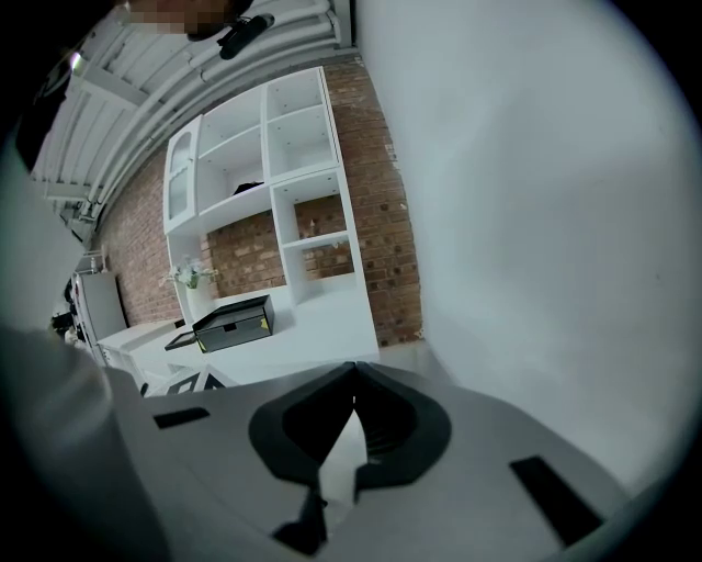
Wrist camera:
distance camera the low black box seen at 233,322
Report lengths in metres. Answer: About 0.35 m from the camera.
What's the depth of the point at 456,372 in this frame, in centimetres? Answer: Estimated at 56 cm.
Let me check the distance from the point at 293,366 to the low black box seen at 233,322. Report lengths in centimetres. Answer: Just about 22 cm.
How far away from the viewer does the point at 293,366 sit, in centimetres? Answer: Roughly 27 cm.
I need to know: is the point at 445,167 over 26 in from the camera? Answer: no
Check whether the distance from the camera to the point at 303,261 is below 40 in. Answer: yes
